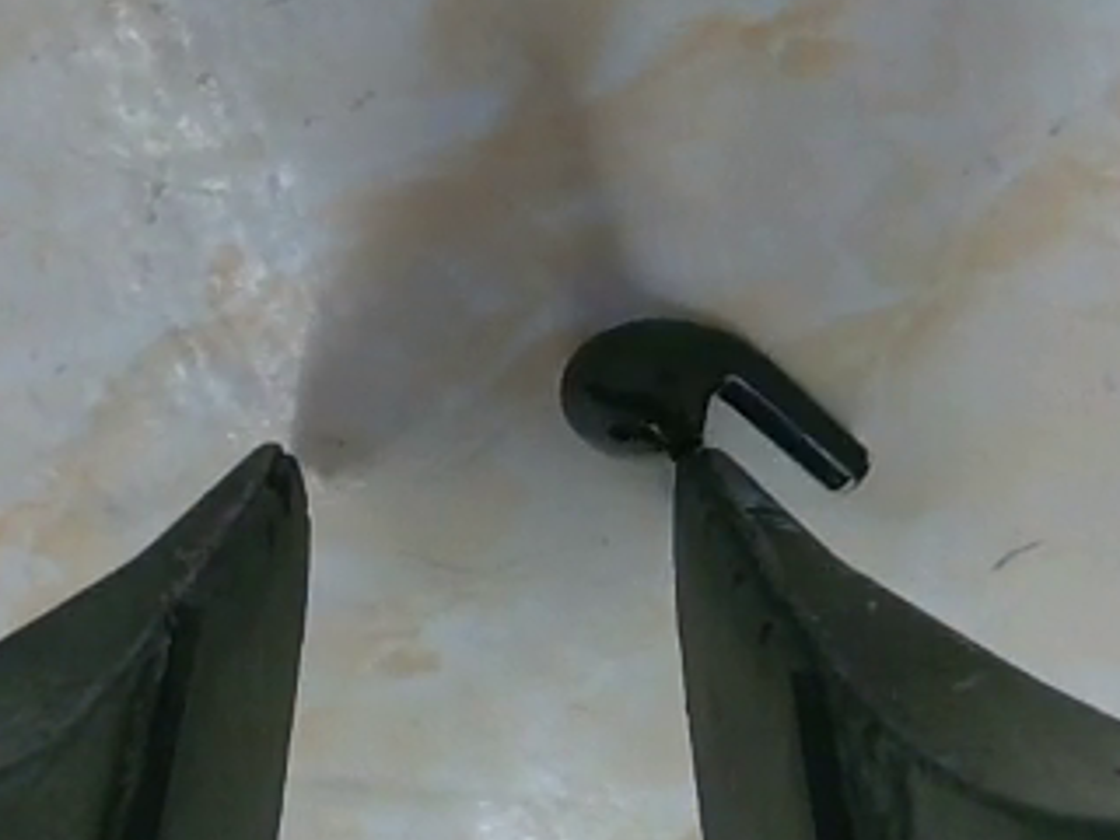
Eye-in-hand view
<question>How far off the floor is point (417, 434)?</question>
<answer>Its height is 0.0 centimetres.</answer>
